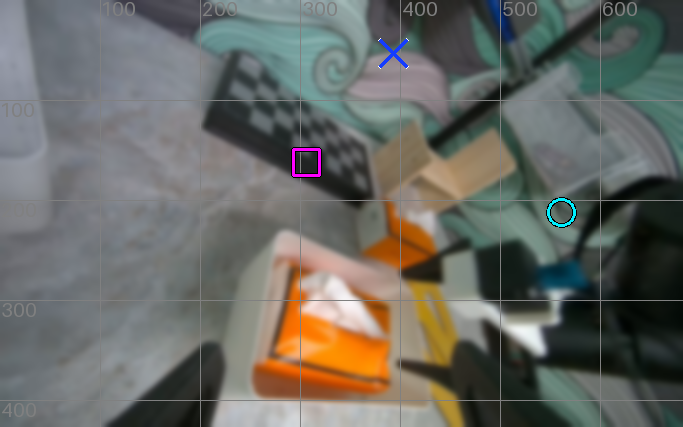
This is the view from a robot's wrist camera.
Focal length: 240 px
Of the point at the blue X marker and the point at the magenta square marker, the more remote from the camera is the point at the blue X marker.
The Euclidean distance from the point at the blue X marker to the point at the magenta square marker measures 36.1 cm.
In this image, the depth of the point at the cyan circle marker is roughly 62.3 cm.
